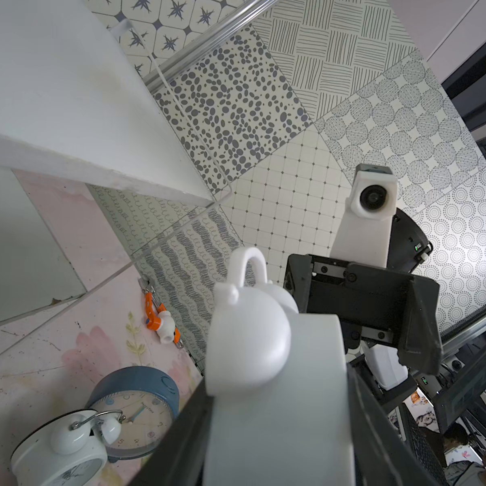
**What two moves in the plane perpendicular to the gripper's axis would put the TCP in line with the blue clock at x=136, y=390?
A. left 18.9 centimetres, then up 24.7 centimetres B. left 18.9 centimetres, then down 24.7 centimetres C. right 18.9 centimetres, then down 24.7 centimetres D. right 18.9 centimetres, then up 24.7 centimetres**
B

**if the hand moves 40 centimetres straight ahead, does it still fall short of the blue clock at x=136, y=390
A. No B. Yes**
A

